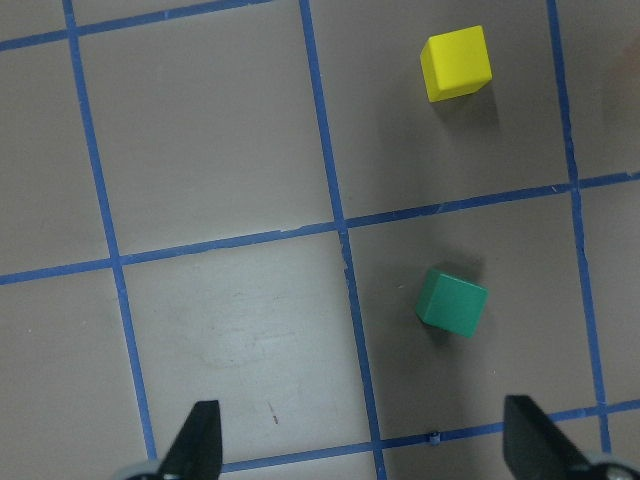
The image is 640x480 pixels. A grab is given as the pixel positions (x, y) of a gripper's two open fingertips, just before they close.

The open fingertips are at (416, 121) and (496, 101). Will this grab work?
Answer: No

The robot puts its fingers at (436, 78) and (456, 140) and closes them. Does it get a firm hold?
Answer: No

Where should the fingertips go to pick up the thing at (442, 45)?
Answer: [[450, 109], [461, 27]]

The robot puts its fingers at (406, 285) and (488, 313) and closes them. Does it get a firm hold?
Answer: Yes

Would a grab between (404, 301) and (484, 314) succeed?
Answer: Yes

